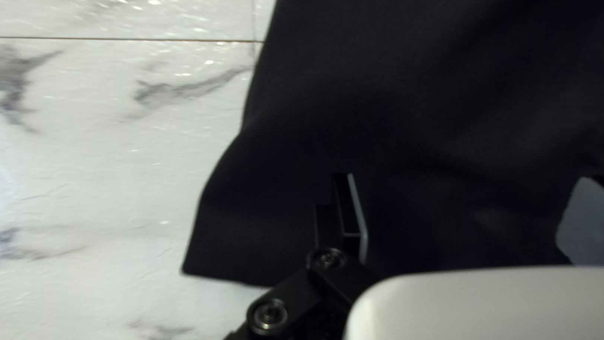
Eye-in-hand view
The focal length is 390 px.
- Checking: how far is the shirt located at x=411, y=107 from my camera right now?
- Approx. 18.7 centimetres
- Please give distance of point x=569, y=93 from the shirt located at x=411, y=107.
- Approx. 7.4 centimetres
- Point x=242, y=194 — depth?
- Approx. 20.6 centimetres
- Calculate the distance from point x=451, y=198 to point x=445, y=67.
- Approx. 6.5 centimetres
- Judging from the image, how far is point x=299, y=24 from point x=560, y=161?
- Approx. 14.2 centimetres
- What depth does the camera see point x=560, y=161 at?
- Approx. 19.1 centimetres
